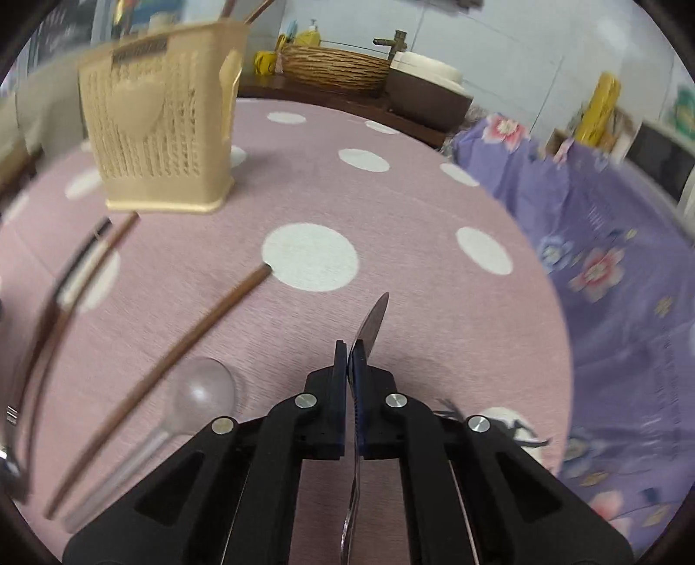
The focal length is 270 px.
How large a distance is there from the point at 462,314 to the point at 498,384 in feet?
0.198

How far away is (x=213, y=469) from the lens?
4.8 cm

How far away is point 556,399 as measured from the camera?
0.497 feet

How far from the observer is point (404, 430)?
6.6 centimetres

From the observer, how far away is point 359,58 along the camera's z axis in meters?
0.542

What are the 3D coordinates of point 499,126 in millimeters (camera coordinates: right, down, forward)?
(400, -408, 538)

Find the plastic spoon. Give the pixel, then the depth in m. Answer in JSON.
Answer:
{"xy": [196, 400], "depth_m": 0.109}

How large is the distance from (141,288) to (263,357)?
0.099 m

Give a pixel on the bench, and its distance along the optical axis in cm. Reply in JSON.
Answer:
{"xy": [391, 209], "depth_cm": 26.0}

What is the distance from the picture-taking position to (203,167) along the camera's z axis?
169 millimetres

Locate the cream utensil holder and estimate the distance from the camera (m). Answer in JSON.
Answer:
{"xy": [161, 117], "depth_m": 0.127}

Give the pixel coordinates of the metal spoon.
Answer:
[372,324]

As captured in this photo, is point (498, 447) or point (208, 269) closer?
point (498, 447)

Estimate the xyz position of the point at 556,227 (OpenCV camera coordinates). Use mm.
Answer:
(647, -164, 634)

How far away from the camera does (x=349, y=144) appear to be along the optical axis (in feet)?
1.177

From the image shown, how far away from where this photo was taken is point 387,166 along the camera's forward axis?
33.3 cm

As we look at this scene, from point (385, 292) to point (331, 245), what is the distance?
0.056 meters

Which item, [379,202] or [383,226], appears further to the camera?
[379,202]

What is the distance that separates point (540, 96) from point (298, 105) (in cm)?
100.4

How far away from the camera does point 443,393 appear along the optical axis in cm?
14.4

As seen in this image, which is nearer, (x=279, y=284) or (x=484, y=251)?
(x=279, y=284)
